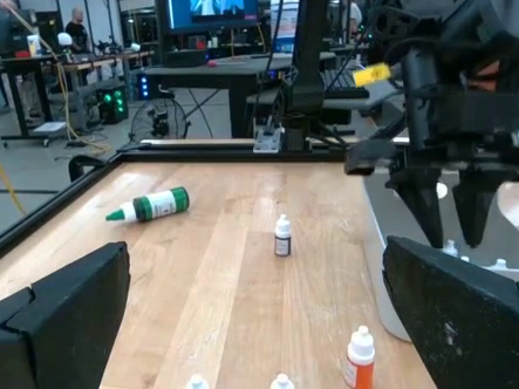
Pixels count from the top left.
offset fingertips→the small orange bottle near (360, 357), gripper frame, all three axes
3.4 in right / 5.8 in down / 4.2 in forward
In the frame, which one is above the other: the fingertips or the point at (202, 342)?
the fingertips
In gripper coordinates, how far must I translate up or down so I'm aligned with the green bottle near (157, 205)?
6.3 in down
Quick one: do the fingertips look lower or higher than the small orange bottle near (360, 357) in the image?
higher
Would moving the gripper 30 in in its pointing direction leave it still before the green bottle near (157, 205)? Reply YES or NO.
NO
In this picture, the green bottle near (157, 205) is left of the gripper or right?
left
